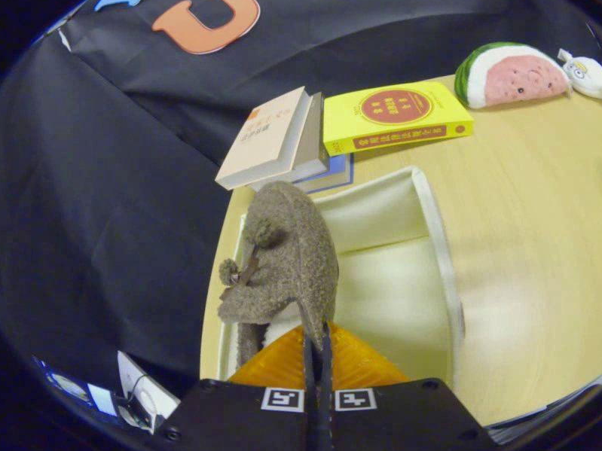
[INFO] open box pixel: x=441, y=242
